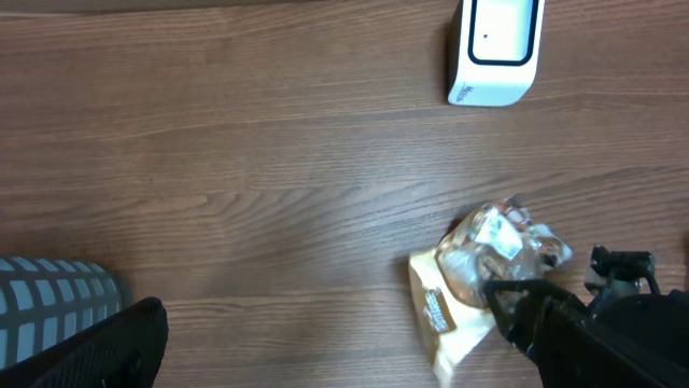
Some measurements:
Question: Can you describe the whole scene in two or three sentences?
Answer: A brown wood-grain surface fills most of the view, with a white device with a dark-outlined panel near the top and a grey basket-like object with a grid pattern at the left edge. A crumpled, shiny package with beige parts lies toward the lower right. Black gripper parts reach in from the bottom corners, with the right one close to the package.

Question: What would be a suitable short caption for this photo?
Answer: Robot gripper above a wooden tabletop

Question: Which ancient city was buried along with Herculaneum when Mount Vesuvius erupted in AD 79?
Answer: Pompeii was buried by the eruption of Mount Vesuvius in AD 79.

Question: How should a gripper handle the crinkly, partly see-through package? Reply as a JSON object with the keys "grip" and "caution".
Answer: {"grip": "gentle pinch on the wrapping", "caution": "avoid squeezing hard, as the thin wrapping could tear or the contents could be crushed"}

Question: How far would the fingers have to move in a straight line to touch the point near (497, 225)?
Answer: 30.2 centimeters.

